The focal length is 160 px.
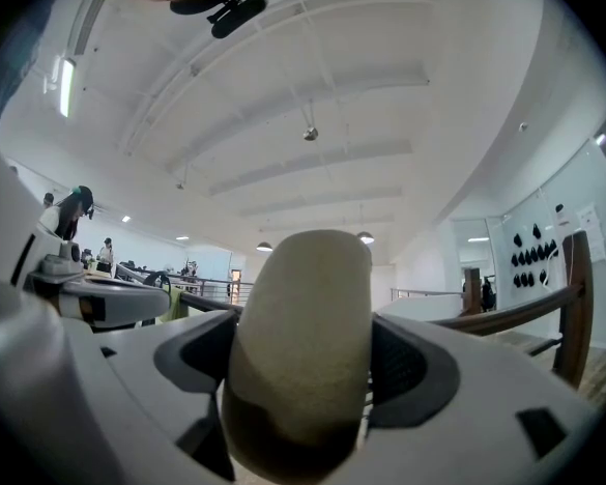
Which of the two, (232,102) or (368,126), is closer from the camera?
(232,102)

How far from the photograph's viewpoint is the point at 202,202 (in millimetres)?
4625

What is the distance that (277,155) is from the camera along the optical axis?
322.6cm

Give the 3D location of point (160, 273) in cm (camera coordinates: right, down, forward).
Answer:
(-78.1, 17.5, 66.8)

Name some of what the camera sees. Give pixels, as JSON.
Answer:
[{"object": "glasses case", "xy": [299, 344]}]

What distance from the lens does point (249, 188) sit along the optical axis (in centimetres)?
429.0

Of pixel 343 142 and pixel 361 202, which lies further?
pixel 361 202

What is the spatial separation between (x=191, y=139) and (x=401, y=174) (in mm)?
4936

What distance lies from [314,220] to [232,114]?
436.5 centimetres

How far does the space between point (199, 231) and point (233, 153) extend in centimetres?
349.7

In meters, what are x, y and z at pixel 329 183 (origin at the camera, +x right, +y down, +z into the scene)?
(0.736, -1.589, 4.041)

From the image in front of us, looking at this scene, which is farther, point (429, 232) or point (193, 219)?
point (193, 219)

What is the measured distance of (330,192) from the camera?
4.383m

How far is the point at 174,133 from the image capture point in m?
2.207

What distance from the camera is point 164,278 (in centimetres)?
71.7

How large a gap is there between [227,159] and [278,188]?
1.595 metres

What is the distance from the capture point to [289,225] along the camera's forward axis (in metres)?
6.402

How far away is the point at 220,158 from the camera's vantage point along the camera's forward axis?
10.411 ft
